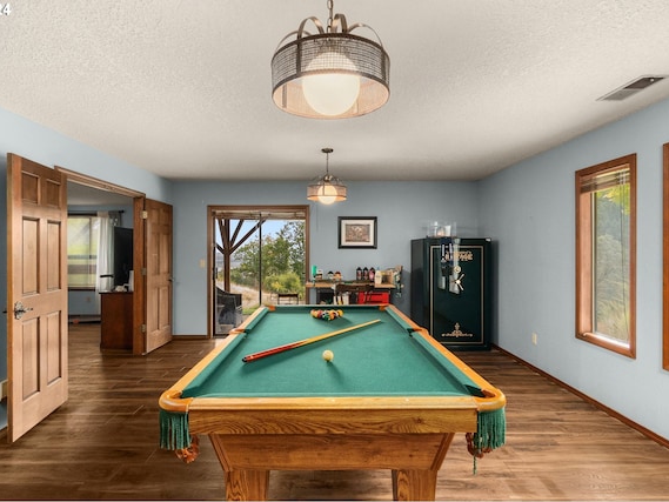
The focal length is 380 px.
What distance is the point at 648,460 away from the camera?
93.7 inches

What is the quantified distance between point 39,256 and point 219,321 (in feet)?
12.2

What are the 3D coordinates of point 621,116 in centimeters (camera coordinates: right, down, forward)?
(221, -103, 296)

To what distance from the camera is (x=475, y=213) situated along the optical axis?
5.82 m

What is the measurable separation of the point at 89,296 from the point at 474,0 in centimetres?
802

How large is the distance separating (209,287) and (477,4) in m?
5.02

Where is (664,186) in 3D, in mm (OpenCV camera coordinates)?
(2214, -433, 2575)

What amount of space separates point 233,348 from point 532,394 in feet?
9.27

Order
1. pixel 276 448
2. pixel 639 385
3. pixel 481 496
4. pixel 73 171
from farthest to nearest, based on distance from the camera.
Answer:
1. pixel 73 171
2. pixel 639 385
3. pixel 481 496
4. pixel 276 448

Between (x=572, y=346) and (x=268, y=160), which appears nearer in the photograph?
(x=572, y=346)

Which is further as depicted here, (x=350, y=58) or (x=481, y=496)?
(x=481, y=496)

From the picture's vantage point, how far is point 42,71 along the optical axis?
2.17 metres

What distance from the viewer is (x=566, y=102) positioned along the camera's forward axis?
2684 mm

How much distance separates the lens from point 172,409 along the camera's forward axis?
50.9 inches

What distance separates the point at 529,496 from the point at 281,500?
1.30 m

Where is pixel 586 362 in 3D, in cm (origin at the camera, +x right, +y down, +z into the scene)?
(222, 98, 338)

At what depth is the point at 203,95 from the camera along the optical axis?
256cm

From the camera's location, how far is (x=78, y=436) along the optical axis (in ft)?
8.78

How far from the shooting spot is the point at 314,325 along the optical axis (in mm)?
2877

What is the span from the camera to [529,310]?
4331 mm

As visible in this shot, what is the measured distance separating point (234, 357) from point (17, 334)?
5.75ft

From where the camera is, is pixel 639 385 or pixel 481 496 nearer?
pixel 481 496

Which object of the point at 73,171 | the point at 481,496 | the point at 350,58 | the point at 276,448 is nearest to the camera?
the point at 350,58
